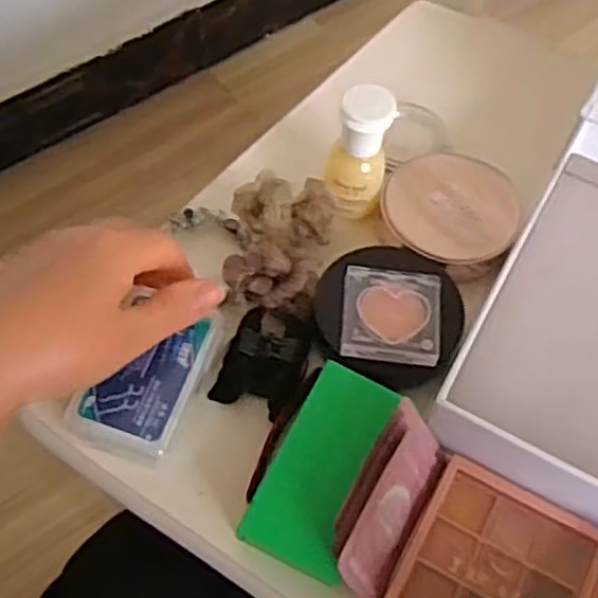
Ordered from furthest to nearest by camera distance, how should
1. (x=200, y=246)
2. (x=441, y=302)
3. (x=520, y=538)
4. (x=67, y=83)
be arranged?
(x=67, y=83), (x=200, y=246), (x=441, y=302), (x=520, y=538)

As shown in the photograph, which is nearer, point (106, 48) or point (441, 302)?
point (441, 302)

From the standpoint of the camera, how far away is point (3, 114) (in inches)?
36.10

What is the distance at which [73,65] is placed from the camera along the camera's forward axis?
0.933 meters

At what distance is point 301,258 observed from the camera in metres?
0.379

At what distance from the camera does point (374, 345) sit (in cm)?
35.6

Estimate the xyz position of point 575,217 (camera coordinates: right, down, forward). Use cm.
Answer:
(15.1, -4.4, 43.3)

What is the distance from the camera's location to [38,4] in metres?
0.865

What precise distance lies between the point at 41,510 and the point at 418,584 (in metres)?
0.563

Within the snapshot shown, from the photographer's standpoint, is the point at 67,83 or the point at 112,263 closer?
the point at 112,263

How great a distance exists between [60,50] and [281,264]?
26.04 inches

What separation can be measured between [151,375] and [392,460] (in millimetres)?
114

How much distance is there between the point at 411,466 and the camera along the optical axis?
33.6 cm

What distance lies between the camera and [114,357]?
0.314 meters

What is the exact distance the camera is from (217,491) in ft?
1.142

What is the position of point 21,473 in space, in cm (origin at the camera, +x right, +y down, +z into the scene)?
(-28.6, 18.0, 76.4)

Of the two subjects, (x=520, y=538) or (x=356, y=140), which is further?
(x=356, y=140)

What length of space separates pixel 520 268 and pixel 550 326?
35 mm

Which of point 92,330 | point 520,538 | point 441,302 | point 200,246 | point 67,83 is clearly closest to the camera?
point 92,330

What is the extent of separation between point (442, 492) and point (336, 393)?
0.066 metres

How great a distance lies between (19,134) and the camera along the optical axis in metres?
0.950

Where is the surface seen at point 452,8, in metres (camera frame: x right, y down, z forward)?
(0.101, -0.191, 0.532)

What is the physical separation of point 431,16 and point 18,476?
0.575m
